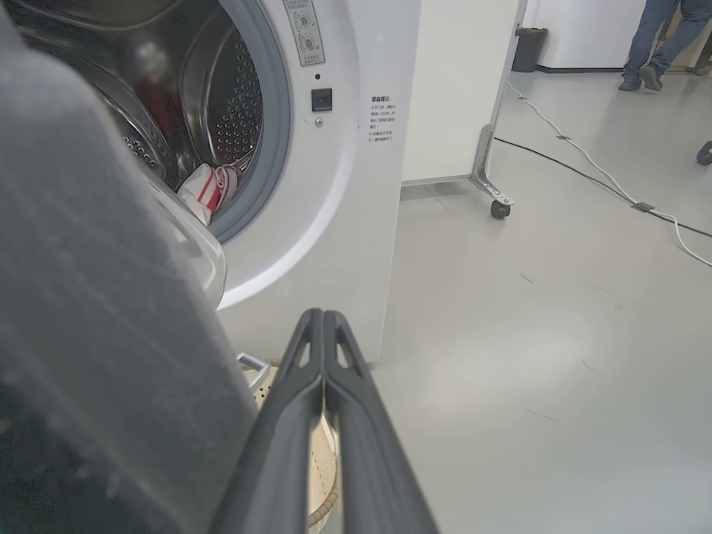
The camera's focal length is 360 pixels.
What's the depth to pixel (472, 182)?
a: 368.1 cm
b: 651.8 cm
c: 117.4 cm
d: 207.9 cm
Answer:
c
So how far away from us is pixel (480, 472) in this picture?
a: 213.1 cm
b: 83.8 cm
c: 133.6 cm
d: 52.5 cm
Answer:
d
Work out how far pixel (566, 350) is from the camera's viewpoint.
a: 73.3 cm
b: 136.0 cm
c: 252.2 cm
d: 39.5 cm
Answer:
a
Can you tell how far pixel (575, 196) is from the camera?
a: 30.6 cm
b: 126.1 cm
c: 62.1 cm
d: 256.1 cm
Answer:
b
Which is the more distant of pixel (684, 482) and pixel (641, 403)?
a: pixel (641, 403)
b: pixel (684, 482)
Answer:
a
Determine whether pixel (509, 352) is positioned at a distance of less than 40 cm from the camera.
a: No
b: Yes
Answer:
a
